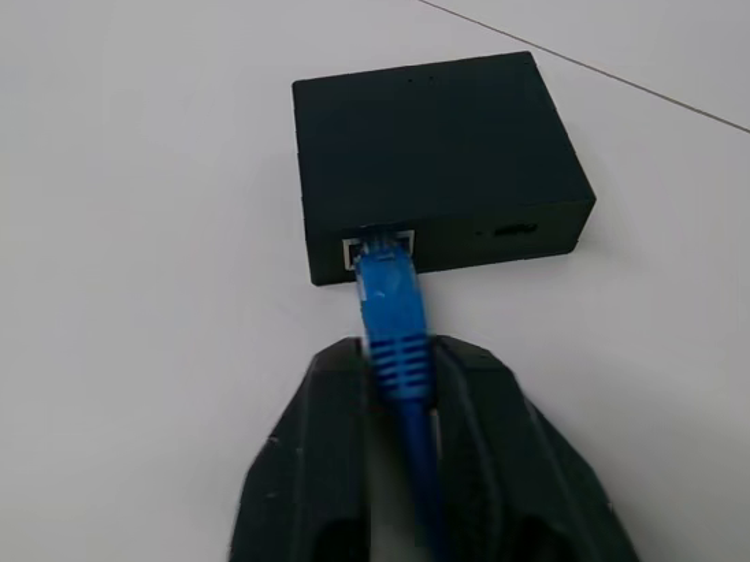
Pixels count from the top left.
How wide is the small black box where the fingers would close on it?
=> 5.4 cm
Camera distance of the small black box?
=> 10.7 cm
